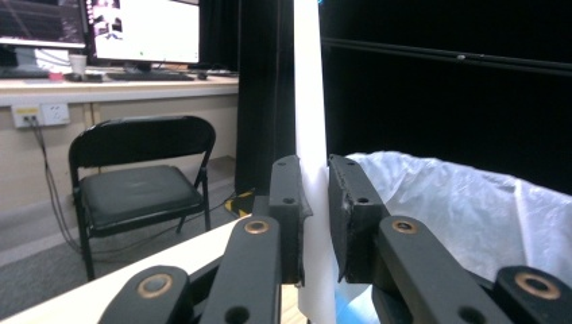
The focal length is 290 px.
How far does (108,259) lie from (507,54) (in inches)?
72.45

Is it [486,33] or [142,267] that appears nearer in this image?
[142,267]

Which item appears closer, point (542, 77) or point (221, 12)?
point (542, 77)

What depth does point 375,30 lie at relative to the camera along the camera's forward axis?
1.348m

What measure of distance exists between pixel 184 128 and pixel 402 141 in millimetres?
984

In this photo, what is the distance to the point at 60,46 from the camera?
1401 millimetres

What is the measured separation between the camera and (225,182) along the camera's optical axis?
6.941 feet

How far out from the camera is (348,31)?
1.434 meters

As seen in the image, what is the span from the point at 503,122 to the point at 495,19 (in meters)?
0.378

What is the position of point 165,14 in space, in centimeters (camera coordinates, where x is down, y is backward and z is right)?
(-84.2, -165.8, -68.3)

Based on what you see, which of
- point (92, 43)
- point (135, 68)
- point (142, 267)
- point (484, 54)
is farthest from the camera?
point (135, 68)

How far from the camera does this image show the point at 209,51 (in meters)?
2.120

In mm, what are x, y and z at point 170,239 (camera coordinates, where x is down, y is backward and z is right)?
(404, -1505, -590)

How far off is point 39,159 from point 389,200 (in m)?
1.440

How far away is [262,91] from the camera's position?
5.216 feet

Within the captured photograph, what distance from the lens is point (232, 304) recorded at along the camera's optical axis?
4.8cm

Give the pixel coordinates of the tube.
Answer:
[309,87]

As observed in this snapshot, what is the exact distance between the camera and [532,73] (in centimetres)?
102.1
